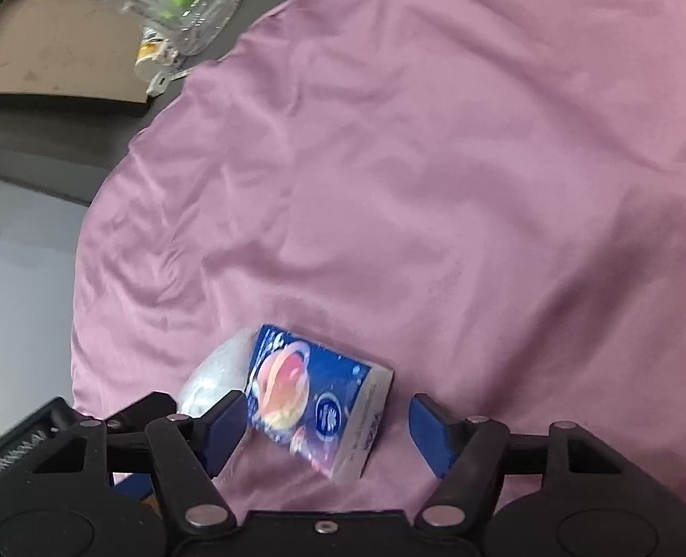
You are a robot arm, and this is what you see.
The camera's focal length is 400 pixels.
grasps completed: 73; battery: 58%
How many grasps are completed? 73 grasps have been completed.
Quick check: how far is point column 57, row 32 from the blue tissue pack @ column 320, row 400 in centimeters? Roughly 82.8 centimetres.
What's the camera depth reading for point column 357, row 436 in centimeters? Point column 357, row 436 sits about 15.3 centimetres away.
Depth of point column 422, row 78 from the viewer in centimeters? Depth: 17.6 centimetres.
Given 20 centimetres, is the blue tissue pack @ column 320, row 400 nearer the camera than that? yes
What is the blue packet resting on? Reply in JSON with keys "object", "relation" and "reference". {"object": "blue packet", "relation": "on", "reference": "pink cloth"}
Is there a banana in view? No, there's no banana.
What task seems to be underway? The gripper seems to be picking up or setting down a small packet on a pink cloth.
